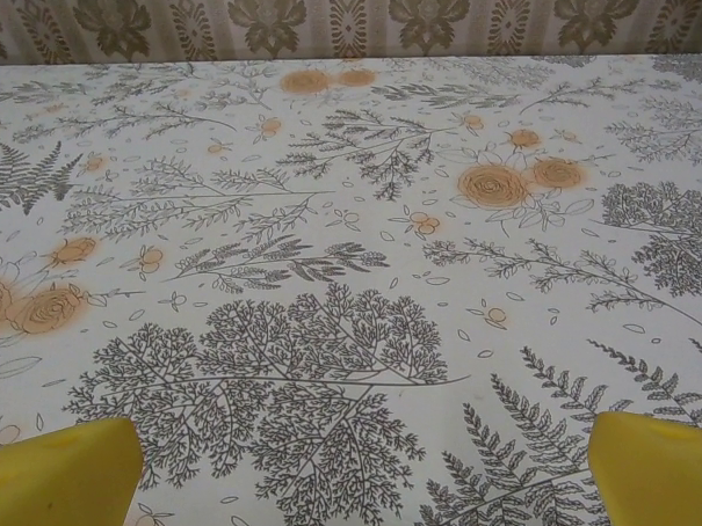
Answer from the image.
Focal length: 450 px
Prompt: Which object has the greater depth, the surface at 248,243 or the surface at 219,356? Answer in a sentence.
Response: Seen from the camera, of the surface at 248,243 and the surface at 219,356 the further one is the surface at 248,243.

Prompt: Which one is closer to the lens, the surface at 176,475 or the surface at 428,77, in this image? Answer in a sentence.
Response: In the depth comparison of the surface at 176,475 and the surface at 428,77, the closer one is the surface at 176,475.

Prompt: Relative to the camera, is the surface at 648,95 farther off than the surface at 697,423? Answer yes or no.
Response: Yes.

